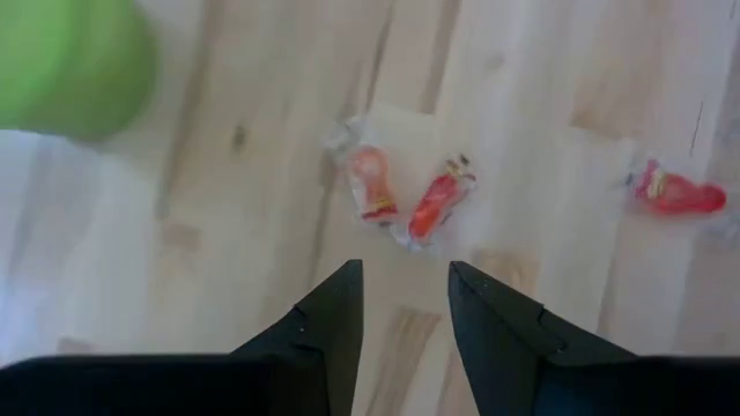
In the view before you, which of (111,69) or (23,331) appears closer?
(111,69)

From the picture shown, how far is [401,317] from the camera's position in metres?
0.245

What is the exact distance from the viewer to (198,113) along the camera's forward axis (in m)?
0.261

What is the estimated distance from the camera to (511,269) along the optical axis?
241mm

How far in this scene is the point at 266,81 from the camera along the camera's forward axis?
25.9cm

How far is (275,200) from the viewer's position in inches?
10.01

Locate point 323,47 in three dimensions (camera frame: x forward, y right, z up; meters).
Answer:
(0.257, -0.035, 0.113)

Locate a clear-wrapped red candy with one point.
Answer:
(430, 210)

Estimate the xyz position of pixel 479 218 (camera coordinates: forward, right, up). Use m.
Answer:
(0.244, 0.069, -0.005)

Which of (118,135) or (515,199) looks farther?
(118,135)

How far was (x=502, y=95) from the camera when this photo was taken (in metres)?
0.247

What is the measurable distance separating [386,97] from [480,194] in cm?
9.0

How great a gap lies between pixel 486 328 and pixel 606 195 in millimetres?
207

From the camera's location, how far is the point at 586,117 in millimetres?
242

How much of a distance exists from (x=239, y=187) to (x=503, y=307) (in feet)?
0.718

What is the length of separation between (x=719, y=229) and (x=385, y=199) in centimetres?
21.1

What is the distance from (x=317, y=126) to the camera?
0.255m

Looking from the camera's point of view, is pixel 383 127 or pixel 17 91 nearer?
pixel 17 91
